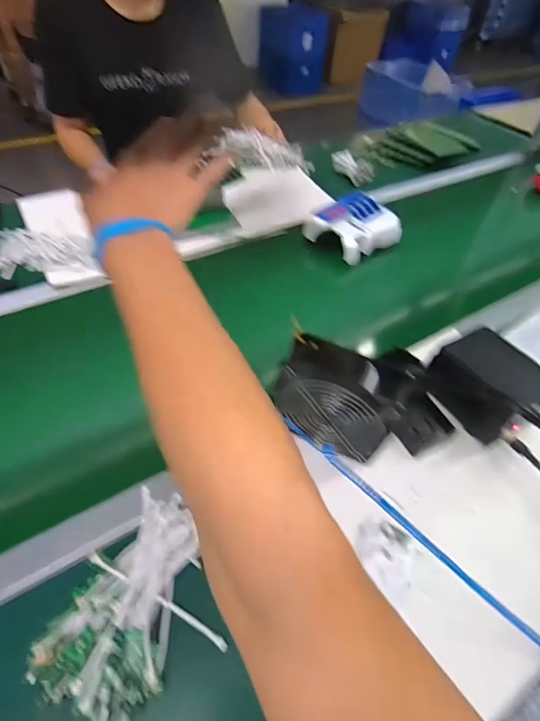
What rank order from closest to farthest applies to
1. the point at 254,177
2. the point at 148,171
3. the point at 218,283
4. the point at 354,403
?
the point at 148,171, the point at 354,403, the point at 218,283, the point at 254,177

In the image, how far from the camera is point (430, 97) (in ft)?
5.955

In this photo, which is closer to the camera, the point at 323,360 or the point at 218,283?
the point at 323,360

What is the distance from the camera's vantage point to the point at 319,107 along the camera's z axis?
196.3 cm

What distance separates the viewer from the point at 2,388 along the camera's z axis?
29.22 inches

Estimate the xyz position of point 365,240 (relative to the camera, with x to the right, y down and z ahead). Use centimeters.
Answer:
(19.4, -24.2, 78.9)

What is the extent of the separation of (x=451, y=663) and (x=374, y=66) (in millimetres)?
2794

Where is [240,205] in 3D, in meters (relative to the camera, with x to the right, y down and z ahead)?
(-0.079, -0.413, 1.035)

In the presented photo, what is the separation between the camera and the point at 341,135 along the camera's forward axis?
2007mm

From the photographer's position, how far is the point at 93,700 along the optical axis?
1.081 ft

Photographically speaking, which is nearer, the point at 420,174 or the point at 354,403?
the point at 354,403

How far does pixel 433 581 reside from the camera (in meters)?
0.419

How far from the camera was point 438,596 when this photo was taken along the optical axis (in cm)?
41.3

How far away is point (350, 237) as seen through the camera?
2.536 ft

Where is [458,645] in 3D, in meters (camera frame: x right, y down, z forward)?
(0.191, 0.288, 0.394)

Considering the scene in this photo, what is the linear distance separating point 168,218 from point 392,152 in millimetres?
1022

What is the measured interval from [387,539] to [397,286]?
537 mm

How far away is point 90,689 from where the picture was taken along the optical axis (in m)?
0.332

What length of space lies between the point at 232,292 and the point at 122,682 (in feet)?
1.945

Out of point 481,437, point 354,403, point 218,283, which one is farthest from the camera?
point 218,283

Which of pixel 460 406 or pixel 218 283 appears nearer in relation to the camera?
pixel 460 406

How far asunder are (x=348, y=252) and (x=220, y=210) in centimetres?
29.9

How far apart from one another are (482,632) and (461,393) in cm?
29.1
